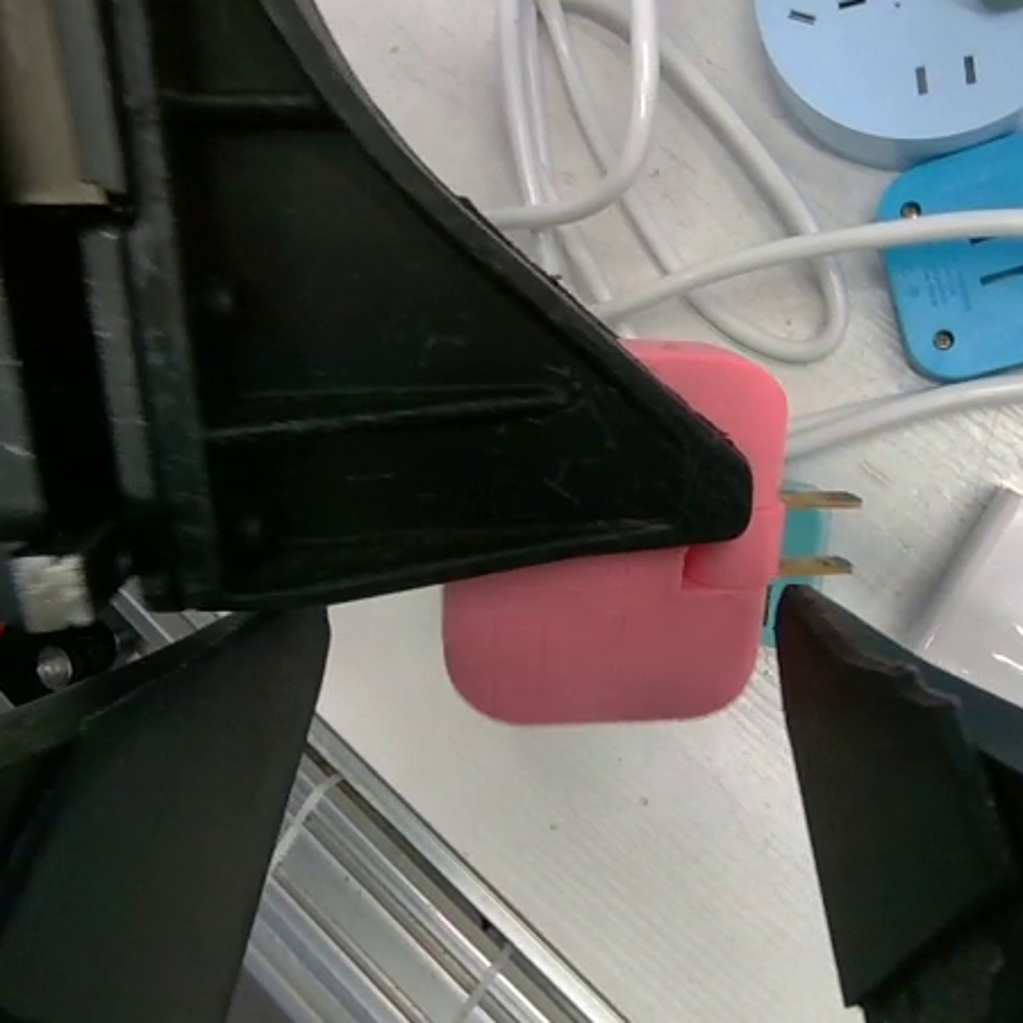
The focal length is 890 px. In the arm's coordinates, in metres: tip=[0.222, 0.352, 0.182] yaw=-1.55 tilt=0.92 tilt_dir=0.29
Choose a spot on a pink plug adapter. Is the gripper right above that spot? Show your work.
Pink plug adapter: at (644, 635)
Spot straight below the gripper: (549, 605)
Gap right in the image ≈ 0.015 m
Gap up in the image ≈ -0.004 m
Image right, in the arm's axes = (cos(yaw), sin(yaw)) = (cos(-1.55), sin(-1.55)) = (0.021, -1.000)
Image up, in the arm's axes = (-sin(yaw), cos(yaw)) = (1.000, 0.021)
Move = gap right × image right + gap up × image up = 0.015 × (0.021, -1.000) + (-0.004) × (1.000, 0.021) = (-0.004, -0.015) m
Target = tip + move = (0.222, 0.352) + (-0.004, -0.015) = (0.218, 0.337) m
Length of the move = √((-0.004)² + (-0.015)²) = 0.016 m
Lined up (within 0.02 m)? 0.016 < 0.02, so yes
